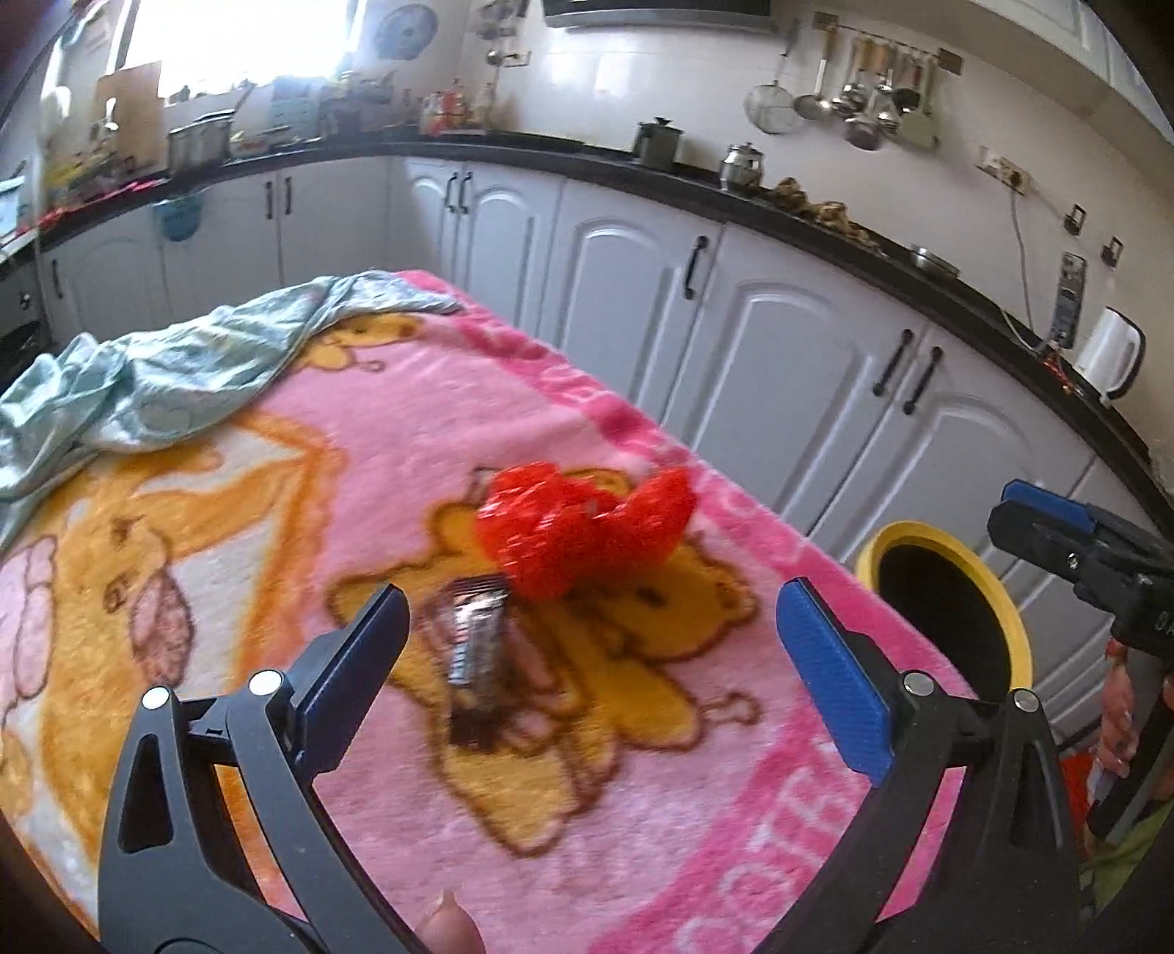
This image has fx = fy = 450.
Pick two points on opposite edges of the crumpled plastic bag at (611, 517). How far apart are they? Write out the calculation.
Real size ~ 11.7 cm
Edge pixels: (480, 544), (696, 501)
Size in pixels = sqrt((696 - 480)**2 + (544 - 501)**2) = 220 px
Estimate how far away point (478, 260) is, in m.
1.152
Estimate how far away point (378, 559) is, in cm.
22.1
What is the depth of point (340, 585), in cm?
20.2
